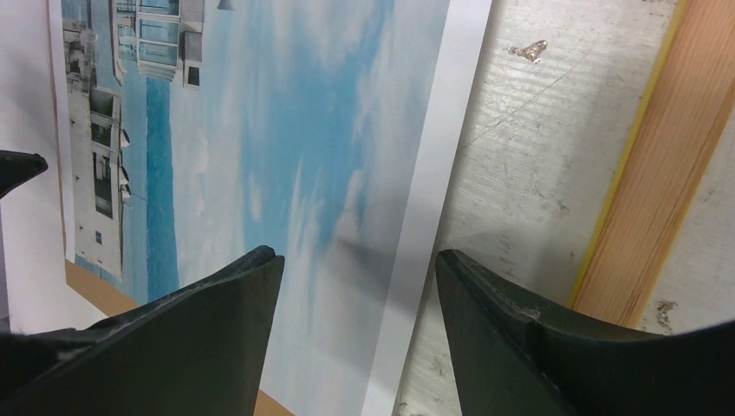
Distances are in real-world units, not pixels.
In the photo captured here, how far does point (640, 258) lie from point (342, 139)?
0.12 metres

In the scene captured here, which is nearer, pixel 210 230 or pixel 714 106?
pixel 714 106

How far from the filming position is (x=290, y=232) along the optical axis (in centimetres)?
18.6

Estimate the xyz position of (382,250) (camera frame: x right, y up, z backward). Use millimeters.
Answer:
(8, -18, -163)

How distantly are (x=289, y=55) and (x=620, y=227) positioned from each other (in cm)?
14.5

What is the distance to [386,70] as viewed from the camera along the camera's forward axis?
0.15m

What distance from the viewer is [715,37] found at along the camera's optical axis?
100mm

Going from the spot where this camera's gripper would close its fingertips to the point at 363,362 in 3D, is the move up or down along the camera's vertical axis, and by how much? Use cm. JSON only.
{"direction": "down", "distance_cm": 5.6}

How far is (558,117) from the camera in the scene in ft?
0.40

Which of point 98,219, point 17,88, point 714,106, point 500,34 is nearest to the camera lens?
point 714,106

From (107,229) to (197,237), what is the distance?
0.340 ft

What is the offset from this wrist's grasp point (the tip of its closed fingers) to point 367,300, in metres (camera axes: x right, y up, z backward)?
(0.005, -0.024, -0.022)

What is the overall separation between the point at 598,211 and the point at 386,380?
0.384 ft

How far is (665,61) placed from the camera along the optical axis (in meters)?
0.11

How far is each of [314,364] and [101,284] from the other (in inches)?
8.31

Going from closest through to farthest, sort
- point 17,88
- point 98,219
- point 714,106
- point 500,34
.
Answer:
point 714,106 < point 500,34 < point 98,219 < point 17,88

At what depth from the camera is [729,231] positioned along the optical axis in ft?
0.35

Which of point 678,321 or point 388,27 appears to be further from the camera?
point 388,27

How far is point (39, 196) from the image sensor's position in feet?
1.07

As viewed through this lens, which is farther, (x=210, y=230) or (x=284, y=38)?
(x=210, y=230)

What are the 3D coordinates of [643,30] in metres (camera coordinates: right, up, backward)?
(0.081, 0.052, -0.108)

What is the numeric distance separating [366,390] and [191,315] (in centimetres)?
12.7

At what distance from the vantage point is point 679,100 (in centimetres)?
10.6

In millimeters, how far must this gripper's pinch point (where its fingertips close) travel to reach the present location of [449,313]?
42

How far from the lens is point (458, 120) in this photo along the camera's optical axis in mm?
137

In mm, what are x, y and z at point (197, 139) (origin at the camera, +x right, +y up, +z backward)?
(-92, 38, -207)

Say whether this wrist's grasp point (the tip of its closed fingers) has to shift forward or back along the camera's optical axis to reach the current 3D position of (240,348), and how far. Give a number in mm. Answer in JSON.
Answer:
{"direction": "back", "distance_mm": 46}
